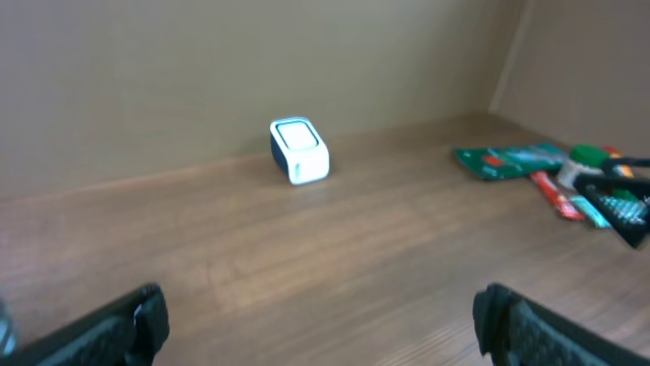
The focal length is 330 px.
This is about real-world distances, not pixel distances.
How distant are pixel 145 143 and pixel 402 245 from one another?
49.7 centimetres

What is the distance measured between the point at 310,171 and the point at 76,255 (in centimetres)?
38.8

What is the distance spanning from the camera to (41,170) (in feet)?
1.81

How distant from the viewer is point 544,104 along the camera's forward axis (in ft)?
3.01

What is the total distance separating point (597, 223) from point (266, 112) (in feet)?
2.16

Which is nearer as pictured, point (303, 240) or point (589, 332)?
point (589, 332)

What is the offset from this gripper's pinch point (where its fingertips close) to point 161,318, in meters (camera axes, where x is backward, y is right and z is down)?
(0.001, -0.046, 0.005)

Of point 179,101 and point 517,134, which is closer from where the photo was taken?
point 179,101

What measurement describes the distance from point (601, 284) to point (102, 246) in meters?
0.73

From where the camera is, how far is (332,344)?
374 millimetres

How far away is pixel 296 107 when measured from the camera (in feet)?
2.37

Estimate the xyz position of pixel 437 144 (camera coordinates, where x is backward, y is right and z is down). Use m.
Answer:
(-0.827, 0.280, -0.098)

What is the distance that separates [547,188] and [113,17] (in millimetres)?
839

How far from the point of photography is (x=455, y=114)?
997 millimetres

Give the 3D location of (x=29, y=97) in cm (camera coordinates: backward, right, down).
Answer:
(-49.6, -44.9, -13.2)

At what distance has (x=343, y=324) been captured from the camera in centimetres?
39.4

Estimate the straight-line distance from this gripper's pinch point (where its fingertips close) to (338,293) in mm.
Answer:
355

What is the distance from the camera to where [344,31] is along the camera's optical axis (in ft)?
2.25

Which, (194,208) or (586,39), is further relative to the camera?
(586,39)

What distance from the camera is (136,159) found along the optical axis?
618 mm

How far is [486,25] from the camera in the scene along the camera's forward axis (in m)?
0.87

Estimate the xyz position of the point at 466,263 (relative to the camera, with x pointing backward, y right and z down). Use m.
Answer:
(-0.491, 0.211, 0.119)

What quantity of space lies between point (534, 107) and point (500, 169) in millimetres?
375

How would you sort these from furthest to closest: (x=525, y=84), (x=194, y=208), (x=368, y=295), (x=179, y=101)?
1. (x=525, y=84)
2. (x=179, y=101)
3. (x=194, y=208)
4. (x=368, y=295)

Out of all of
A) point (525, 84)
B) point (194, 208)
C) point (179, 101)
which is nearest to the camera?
point (194, 208)

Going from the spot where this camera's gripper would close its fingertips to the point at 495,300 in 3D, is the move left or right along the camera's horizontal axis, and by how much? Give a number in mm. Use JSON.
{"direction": "right", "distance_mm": 47}

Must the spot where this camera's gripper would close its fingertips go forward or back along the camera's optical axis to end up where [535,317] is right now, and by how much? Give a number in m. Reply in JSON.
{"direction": "back", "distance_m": 0.022}
